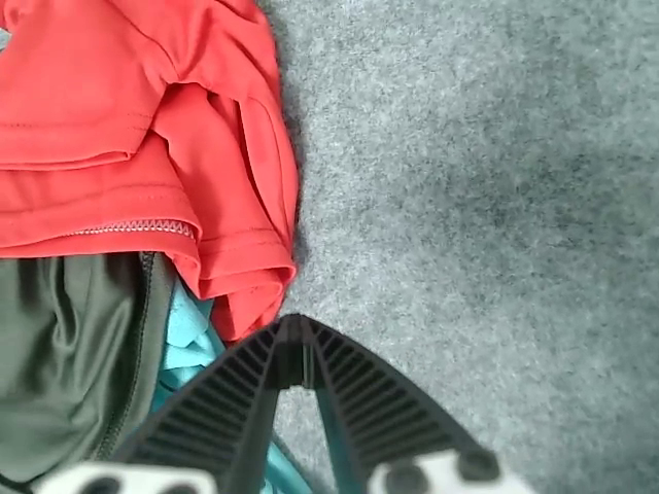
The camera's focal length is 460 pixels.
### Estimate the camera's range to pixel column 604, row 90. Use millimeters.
192

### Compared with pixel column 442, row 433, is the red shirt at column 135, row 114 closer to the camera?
No.

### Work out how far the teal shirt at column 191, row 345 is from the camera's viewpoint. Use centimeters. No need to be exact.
20

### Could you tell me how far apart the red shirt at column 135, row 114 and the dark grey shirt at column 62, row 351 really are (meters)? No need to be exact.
0.11

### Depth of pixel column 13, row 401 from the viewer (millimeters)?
205

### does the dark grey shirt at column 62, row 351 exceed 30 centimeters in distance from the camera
No.

